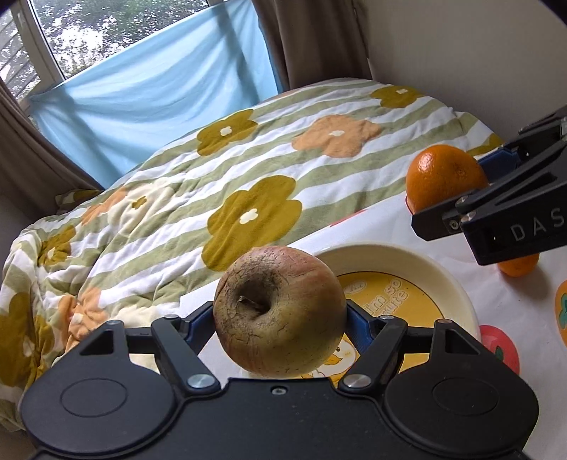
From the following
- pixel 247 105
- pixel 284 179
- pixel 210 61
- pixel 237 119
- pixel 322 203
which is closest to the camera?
pixel 322 203

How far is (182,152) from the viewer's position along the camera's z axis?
995 mm

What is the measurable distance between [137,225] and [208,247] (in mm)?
335

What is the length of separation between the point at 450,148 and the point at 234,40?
56.80 inches

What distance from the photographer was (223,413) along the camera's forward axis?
0.05 m

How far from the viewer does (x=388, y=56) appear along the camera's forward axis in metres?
1.01

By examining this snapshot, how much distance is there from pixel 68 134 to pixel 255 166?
44.96 inches

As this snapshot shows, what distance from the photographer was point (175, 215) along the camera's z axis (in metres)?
0.76

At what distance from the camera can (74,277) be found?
679 mm

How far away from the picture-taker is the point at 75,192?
1125 millimetres

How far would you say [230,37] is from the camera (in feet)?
3.46

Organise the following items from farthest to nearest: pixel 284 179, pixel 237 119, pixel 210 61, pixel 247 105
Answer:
pixel 247 105
pixel 210 61
pixel 237 119
pixel 284 179

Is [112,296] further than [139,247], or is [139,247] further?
[139,247]

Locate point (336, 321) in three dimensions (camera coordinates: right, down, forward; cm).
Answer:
(2.6, 3.5, 11.6)

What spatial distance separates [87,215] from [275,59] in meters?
1.19

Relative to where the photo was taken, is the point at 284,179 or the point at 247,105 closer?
the point at 284,179

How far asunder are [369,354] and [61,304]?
880 mm

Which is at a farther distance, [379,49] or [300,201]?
[379,49]

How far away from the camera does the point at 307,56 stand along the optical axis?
1.12m

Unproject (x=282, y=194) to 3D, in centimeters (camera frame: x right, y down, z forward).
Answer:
(0.7, -12.8, 64.9)

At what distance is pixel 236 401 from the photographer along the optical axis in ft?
0.18

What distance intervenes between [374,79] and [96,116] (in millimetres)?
1539

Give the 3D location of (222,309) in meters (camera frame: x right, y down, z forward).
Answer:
(-0.028, 0.031, 0.125)
